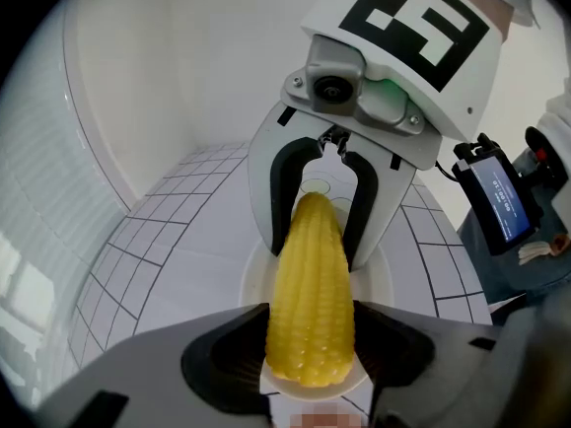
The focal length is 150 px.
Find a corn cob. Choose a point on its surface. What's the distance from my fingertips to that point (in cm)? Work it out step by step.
Where the fingertips would meet: at (316, 300), depth ≈ 11.0 cm
Corn cob: at (310, 340), depth ≈ 6.0 cm
Forward = object depth − fingertip depth = 6.0 − 11.0 = -5.0 cm
Right of the fingertips ≈ -0.6 cm
Down from the fingertips ≈ -0.3 cm
Distance = √(forward² + right² + down²) = √((-5.0)² + (-0.6)² + (-0.3)²) = 5.0 cm
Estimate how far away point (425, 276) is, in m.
0.127
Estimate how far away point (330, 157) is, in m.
0.290
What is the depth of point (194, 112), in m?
0.306
